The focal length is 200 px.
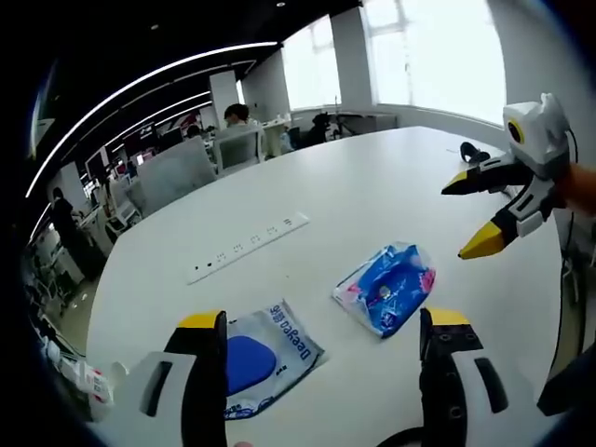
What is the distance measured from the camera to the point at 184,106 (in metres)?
3.956

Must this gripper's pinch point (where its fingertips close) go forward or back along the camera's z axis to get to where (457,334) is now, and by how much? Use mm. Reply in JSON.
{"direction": "back", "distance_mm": 57}

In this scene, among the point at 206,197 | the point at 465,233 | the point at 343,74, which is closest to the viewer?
the point at 465,233

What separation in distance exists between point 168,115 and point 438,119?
6.407 metres

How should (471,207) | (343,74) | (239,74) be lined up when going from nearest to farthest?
(471,207)
(343,74)
(239,74)

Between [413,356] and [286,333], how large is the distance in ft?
0.526

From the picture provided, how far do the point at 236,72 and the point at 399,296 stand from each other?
6.333m

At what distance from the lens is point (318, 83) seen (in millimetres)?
2738

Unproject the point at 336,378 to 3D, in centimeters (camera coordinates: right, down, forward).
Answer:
(2.3, 17.0, 17.8)

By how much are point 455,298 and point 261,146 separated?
1817 mm

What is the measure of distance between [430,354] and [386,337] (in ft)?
0.545

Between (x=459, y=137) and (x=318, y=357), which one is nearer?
(x=318, y=357)

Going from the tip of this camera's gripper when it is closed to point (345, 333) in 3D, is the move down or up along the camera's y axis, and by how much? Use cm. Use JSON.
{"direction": "down", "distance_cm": 8.2}

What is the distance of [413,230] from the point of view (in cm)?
36.3

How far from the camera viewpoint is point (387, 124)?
1944 millimetres

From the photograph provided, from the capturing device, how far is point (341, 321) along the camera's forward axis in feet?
0.786

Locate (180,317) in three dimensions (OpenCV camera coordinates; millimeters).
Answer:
(-238, 153, 260)

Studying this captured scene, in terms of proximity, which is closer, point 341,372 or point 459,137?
point 341,372

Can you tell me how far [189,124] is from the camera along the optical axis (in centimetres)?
432.0

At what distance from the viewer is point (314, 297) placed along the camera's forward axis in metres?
0.278

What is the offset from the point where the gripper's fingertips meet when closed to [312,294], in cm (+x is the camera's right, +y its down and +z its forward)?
(-0.3, 4.6, 15.7)

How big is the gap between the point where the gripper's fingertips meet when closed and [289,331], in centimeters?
12.4

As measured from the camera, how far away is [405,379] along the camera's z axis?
0.159 metres

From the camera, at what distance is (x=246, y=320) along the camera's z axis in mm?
242

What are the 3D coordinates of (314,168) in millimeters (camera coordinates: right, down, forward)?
(-8, -230, 712)

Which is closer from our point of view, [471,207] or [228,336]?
[228,336]

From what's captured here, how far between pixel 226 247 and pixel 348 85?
2871 millimetres
